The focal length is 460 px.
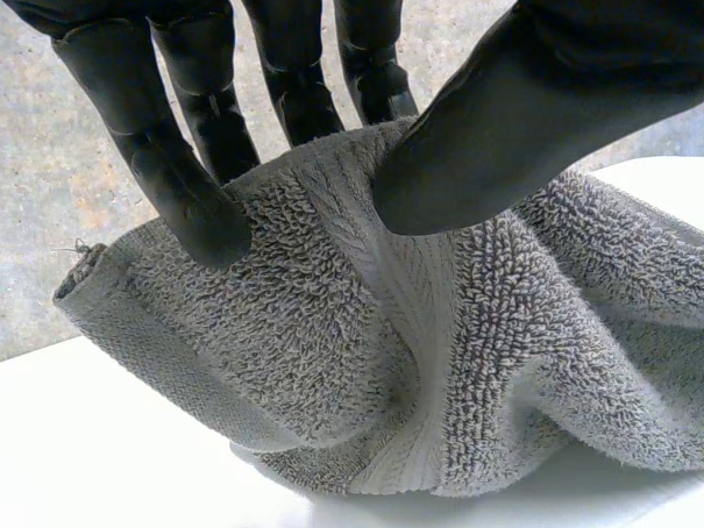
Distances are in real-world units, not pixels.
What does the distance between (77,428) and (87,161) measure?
1.091 feet

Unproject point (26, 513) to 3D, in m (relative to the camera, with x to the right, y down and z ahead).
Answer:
(-0.219, 0.168, 0.303)

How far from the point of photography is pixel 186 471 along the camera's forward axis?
310 millimetres

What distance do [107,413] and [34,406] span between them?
106 millimetres

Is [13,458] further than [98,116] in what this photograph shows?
No

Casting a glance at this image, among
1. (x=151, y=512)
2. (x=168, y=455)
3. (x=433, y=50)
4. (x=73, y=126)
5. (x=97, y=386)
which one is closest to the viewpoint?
(x=151, y=512)

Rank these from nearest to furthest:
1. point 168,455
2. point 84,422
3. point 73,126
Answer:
1. point 168,455
2. point 84,422
3. point 73,126

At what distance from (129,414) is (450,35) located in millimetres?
668

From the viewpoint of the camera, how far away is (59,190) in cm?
55.9

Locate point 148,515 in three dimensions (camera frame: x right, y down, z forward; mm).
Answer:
(-125, 155, 278)

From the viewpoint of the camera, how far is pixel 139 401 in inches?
16.15

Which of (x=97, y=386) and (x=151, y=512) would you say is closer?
(x=151, y=512)

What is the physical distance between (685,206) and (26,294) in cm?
84.9

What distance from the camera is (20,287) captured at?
568 millimetres

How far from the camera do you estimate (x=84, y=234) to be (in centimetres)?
58.0

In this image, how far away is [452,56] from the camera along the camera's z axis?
2.323 ft

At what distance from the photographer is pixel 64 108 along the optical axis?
54.0 cm

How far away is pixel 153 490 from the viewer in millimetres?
299

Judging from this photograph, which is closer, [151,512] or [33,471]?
[151,512]

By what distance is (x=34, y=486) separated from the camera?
1.076 feet

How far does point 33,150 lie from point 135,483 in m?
0.433

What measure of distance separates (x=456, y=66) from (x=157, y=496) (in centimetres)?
69.1

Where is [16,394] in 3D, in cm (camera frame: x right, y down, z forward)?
(-35.6, 13.9, 47.9)
